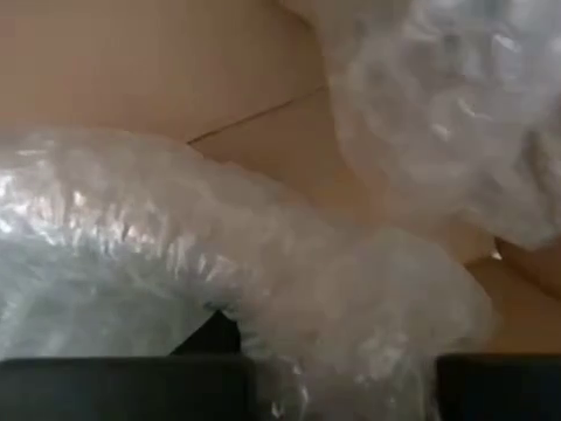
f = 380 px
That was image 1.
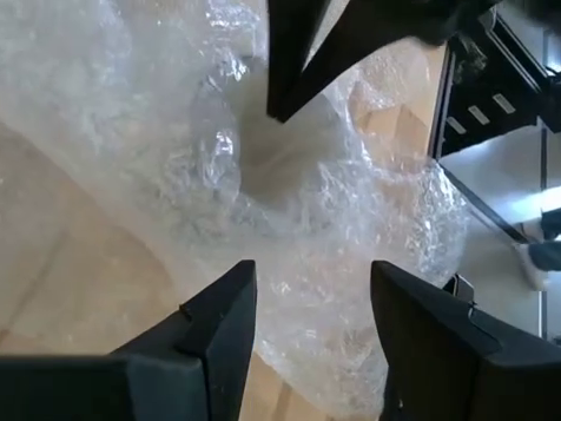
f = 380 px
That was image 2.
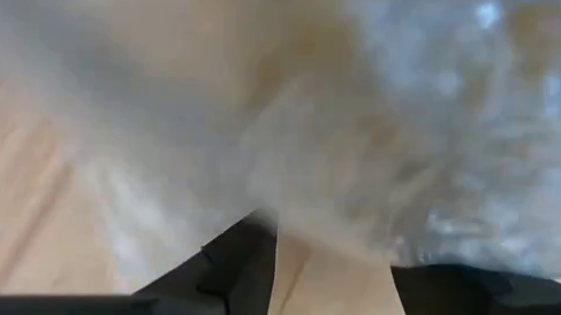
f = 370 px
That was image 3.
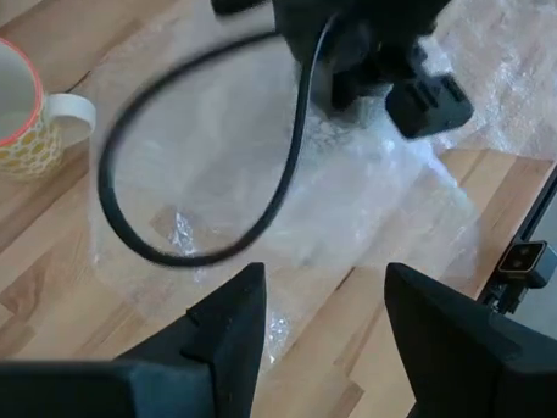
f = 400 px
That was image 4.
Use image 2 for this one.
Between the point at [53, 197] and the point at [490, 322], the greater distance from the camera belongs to the point at [53, 197].
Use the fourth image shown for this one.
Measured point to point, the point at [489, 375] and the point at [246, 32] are 17.2 inches apart.
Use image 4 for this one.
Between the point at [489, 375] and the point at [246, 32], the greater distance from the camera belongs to the point at [246, 32].
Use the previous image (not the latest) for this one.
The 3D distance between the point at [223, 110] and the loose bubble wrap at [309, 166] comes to 1.2 inches.
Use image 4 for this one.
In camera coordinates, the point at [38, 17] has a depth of 15.1 inches.
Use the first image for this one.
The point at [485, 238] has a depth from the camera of 9.0 inches.
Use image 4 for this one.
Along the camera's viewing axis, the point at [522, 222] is 18.4 inches out.
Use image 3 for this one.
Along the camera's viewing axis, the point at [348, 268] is 4.6 inches out.
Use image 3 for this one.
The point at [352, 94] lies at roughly 4.5 inches from the camera.
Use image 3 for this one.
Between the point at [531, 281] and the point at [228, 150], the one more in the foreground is the point at [531, 281].
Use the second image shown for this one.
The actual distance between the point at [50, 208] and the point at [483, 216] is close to 83.4 inches.
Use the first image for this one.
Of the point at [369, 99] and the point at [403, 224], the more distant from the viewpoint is the point at [403, 224].
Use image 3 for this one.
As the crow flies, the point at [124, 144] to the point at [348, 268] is 3.1 inches.
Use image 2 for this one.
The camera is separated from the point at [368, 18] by 4.5 inches.
